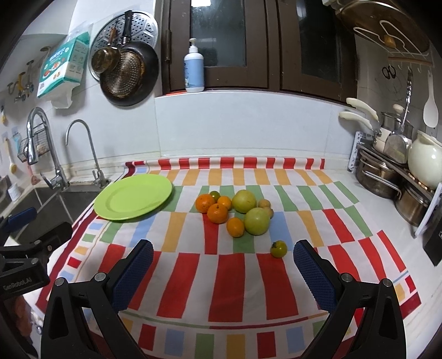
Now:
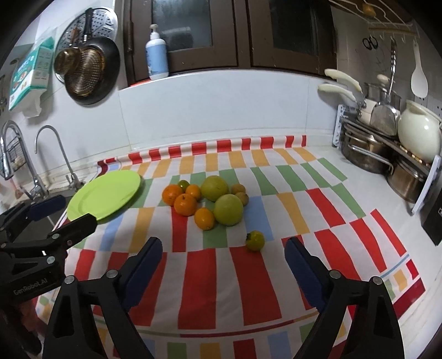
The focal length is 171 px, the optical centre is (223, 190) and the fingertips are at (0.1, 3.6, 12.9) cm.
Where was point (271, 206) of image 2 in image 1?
[292, 221]
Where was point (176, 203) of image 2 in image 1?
[209, 211]
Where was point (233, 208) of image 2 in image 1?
[262, 220]
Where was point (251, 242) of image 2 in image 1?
[276, 250]
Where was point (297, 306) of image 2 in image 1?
[311, 305]
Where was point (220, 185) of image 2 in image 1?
[250, 199]
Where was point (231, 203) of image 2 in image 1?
[261, 216]
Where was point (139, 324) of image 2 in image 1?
[171, 316]
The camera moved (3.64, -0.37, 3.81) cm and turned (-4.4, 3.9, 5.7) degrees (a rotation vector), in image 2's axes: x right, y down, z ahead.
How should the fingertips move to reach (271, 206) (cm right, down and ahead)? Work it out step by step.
Match in image 1: (292, 221)
Lens distortion: small
Without the rotation = (292, 221) rotated by (4.4, -3.9, -5.7) degrees = (280, 201)
Disparity in x = 280 - 271 = 9 px, too small to triangulate
Estimated depth: about 30.3 cm
Right of the camera: about 8.8 cm
Down from the camera: about 3.1 cm
Offset = (right, down, depth) - fingertips = (8.8, 3.1, 30.3) - (0.1, 3.6, 12.9) = (8.7, -0.5, 17.4) cm
If I closed now, would that point be between the fingertips? no
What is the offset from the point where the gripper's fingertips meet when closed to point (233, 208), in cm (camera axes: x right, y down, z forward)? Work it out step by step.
Match in image 1: (262, 220)
Lens distortion: small
Without the rotation = (262, 220) rotated by (4.4, -3.9, -5.7) degrees = (252, 203)
Disparity in x = 252 - 233 = 19 px
Pixels from centre = 252 - 223 = 29 px
Depth = (focal length * move right - pixels from centre * move ahead) / disparity = (171 * 3.64 - 29 * 3.81) / 19 = (622.44 - 110.49) / 19 = 511.95 / 19 = 26.9 cm
Right of the camera = (x - centre x) * depth / focal length = (233 - 223) * 26.9 / 171 = 1.6 cm
Down from the camera = (y - centre y) * depth / focal length = (208 - 190) * 26.9 / 171 = 2.8 cm
Offset = (right, down, depth) - fingertips = (1.6, 2.8, 26.9) - (0.1, 3.6, 12.9) = (1.5, -0.8, 14.0) cm
If I closed now, would that point be between the fingertips? no
